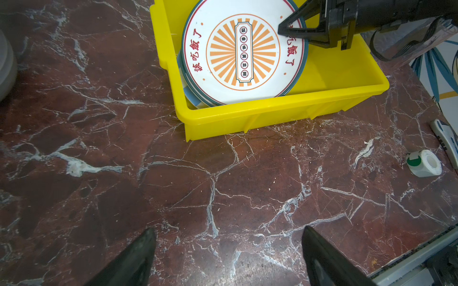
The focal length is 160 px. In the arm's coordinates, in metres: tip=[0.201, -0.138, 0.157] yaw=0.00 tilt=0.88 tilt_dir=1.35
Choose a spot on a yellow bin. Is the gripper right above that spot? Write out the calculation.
Yellow bin: at (342, 78)
Spot straight below the gripper: (199, 222)
Gap right in the picture: about 0.282 m
Gap up in the picture: about 0.261 m
Picture right, in the arm's axes = (cos(yaw), sin(yaw)) = (cos(0.00), sin(0.00)) = (1.000, 0.000)
Picture up, in the arm's axes = (-sin(yaw), cos(yaw)) = (0.000, 1.000)
Move = gap right * picture right + gap up * picture up = 0.282 * (1.000, 0.000) + 0.261 * (0.000, 1.000) = (0.282, 0.261) m
New position = tip + move = (0.201, -0.138) + (0.282, 0.261) = (0.483, 0.123) m
Length of the move = sqrt(0.282^2 + 0.261^2) = 0.384 m
Lined up (within 0.02 m)? 0.384 >= 0.02, so no
